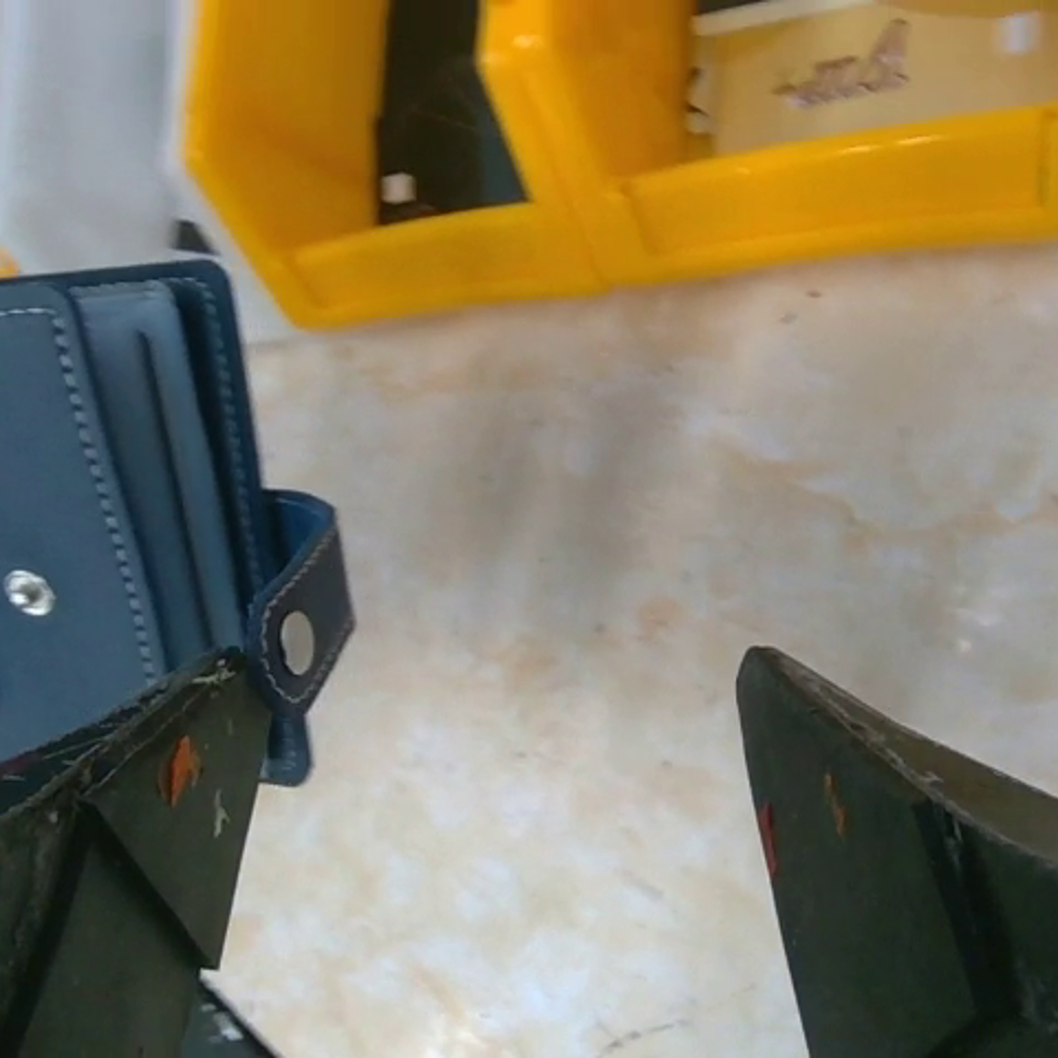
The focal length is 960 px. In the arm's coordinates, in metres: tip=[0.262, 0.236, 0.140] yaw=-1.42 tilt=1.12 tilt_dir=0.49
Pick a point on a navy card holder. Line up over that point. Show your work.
Navy card holder: at (76, 530)
Where the gripper would land: (775, 672)
Error right in the picture ≈ -0.065 m
Error up in the picture ≈ 0.022 m
Picture right, in the arm's axes = (cos(yaw), sin(yaw)) = (cos(-1.42), sin(-1.42)) = (0.150, -0.989)
Picture up, in the arm's axes = (-sin(yaw), cos(yaw)) = (0.989, 0.150)
Move = error right × picture right + error up × picture up = -0.065 × (0.150, -0.989) + 0.022 × (0.989, 0.150) = (0.012, 0.068) m
New position = tip + move = (0.262, 0.236) + (0.012, 0.068) = (0.274, 0.304) m
Length of the move = √(0.012² + 0.068²) = 0.069 m
Lined up before moving (within 0.02 m)? 0.069 ≥ 0.02, so no
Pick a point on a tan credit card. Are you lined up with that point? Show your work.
Tan credit card: at (854, 67)
Where the gripper would land: (775, 672)
Error right in the picture ≈ 0.033 m
Error up in the picture ≈ 0.151 m
Picture right, in the arm's axes = (cos(yaw), sin(yaw)) = (cos(-1.42), sin(-1.42)) = (0.150, -0.989)
Picture up, in the arm's axes = (-sin(yaw), cos(yaw)) = (0.989, 0.150)
Move = error right × picture right + error up × picture up = 0.033 × (0.150, -0.989) + 0.151 × (0.989, 0.150) = (0.154, -0.010) m
New position = tip + move = (0.262, 0.236) + (0.154, -0.010) = (0.416, 0.226) m
Length of the move = √(0.154² + (-0.010)²) = 0.154 m
Lined up (within 0.02 m)? 0.154 ≥ 0.02, so no
